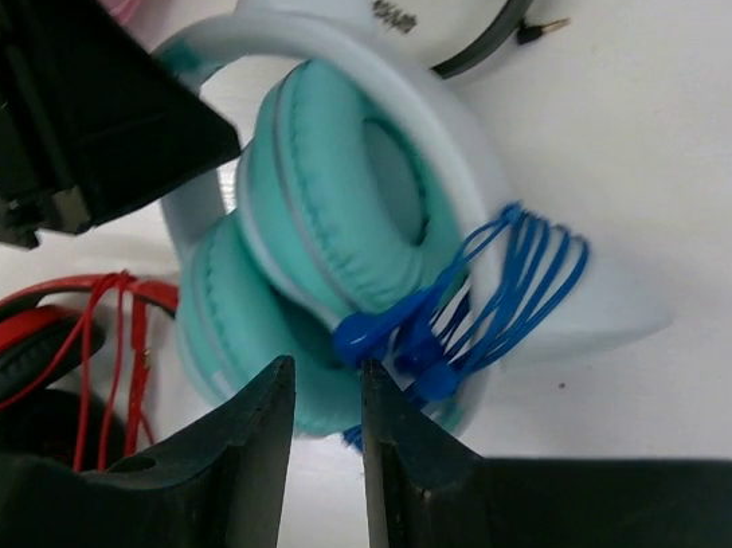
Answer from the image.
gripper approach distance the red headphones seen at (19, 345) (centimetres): 8.6
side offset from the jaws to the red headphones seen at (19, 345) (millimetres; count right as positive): -176
